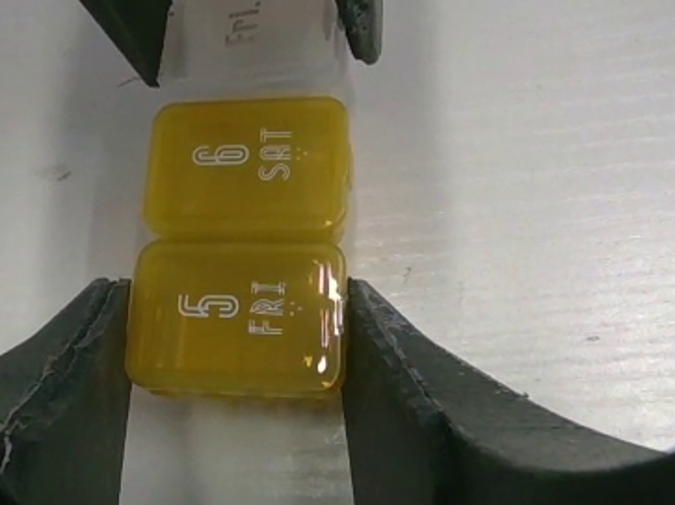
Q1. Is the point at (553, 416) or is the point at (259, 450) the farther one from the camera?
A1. The point at (259, 450).

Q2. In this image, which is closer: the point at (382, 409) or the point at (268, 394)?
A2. The point at (382, 409).

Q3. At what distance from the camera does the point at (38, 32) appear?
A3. 0.189m.

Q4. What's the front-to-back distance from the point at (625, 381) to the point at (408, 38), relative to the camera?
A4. 0.031m.

